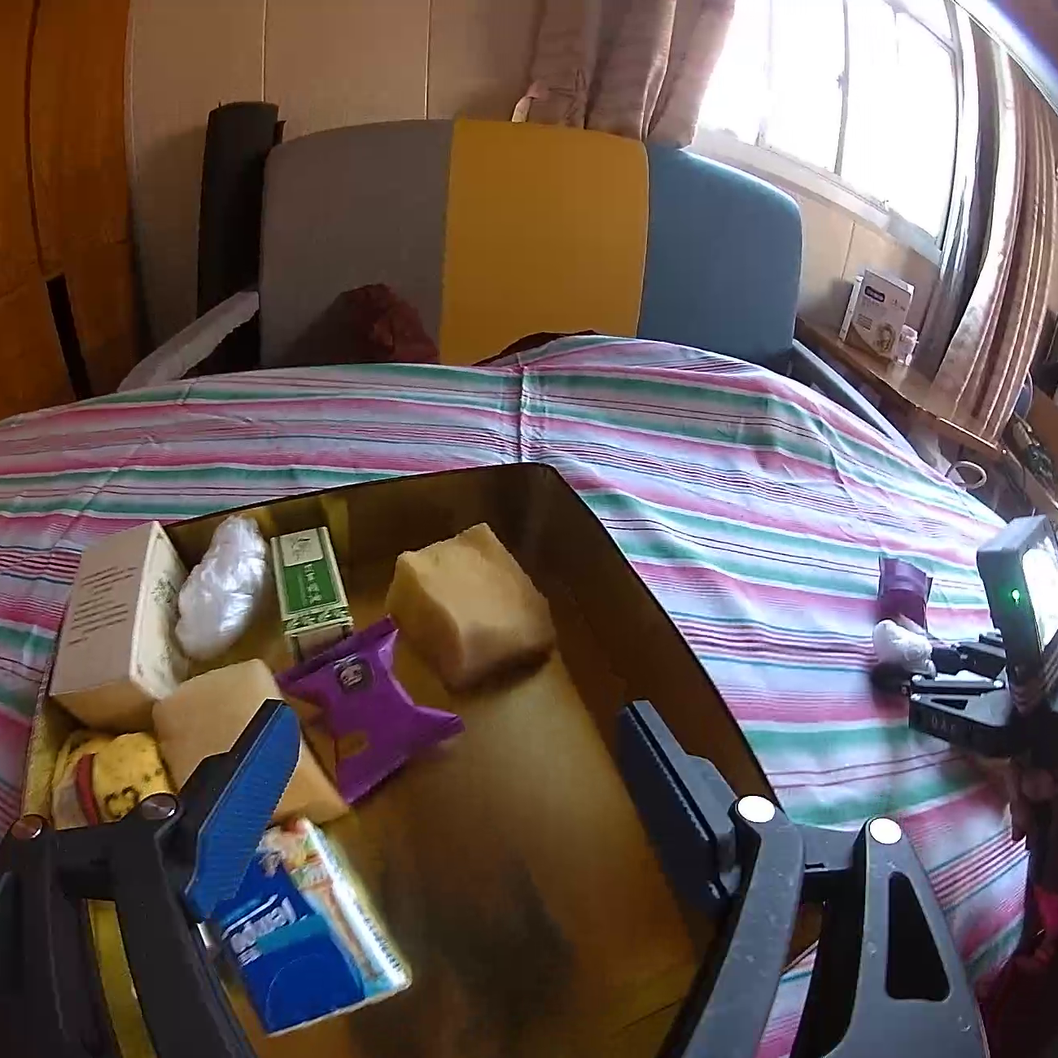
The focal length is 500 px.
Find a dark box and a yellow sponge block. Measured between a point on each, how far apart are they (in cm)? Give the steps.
Dark box: pixel (646, 603), depth ~ 21.1 cm
Yellow sponge block: pixel (475, 603), depth ~ 22.6 cm
Difference in the image plane ~ 7.6 cm
Depth difference = 22.6 - 21.1 = 1.5 cm
Total distance = sqrt(difference in the image plane**2 + depth difference**2) = sqrt(7.6**2 + 1.5**2) = 7.7 cm
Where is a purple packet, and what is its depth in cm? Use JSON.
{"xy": [369, 709], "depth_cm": 18.4}
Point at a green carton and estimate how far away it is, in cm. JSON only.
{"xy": [308, 583], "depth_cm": 23.0}
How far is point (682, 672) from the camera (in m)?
0.191
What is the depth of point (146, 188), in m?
0.833
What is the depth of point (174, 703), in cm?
17.7
